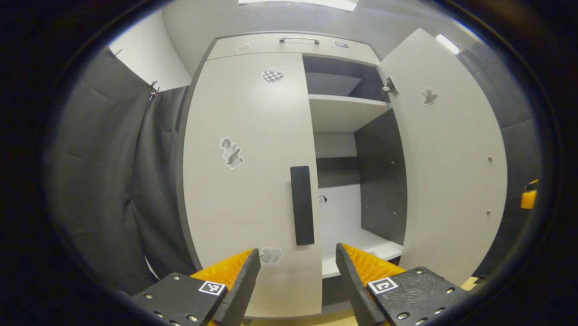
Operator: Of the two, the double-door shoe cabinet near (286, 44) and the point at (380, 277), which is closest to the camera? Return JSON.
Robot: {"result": "point at (380, 277)"}
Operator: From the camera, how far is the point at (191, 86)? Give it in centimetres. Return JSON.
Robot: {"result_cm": 31.3}
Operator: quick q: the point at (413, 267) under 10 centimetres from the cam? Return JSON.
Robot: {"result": false}
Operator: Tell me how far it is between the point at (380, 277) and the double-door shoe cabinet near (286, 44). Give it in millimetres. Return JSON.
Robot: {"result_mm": 575}
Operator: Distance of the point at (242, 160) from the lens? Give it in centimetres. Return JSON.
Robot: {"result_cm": 29.5}
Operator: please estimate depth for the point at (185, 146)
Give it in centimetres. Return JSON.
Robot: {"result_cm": 28.6}
